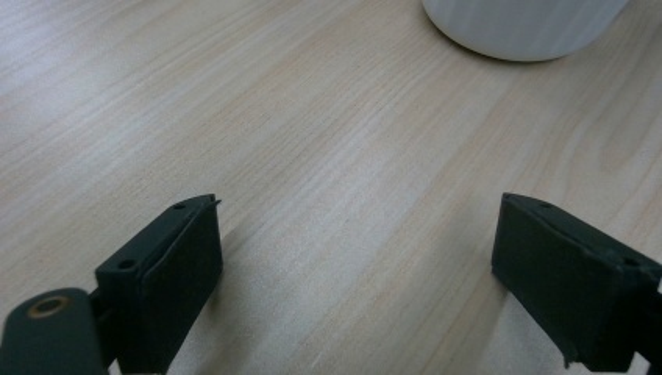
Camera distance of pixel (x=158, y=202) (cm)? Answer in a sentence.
Pixel (x=158, y=202) sits about 11.6 centimeters away.

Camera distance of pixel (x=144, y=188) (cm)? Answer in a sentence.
Pixel (x=144, y=188) sits about 11.9 centimeters away.

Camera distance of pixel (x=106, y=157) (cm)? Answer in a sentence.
Pixel (x=106, y=157) sits about 12.5 centimeters away.

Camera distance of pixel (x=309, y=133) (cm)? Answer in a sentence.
Pixel (x=309, y=133) sits about 13.1 centimeters away.

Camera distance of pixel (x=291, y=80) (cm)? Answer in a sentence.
Pixel (x=291, y=80) sits about 14.6 centimeters away.

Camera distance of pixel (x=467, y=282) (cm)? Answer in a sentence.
Pixel (x=467, y=282) sits about 10.3 centimeters away.

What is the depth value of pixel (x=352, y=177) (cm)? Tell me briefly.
12.1 centimeters from the camera.

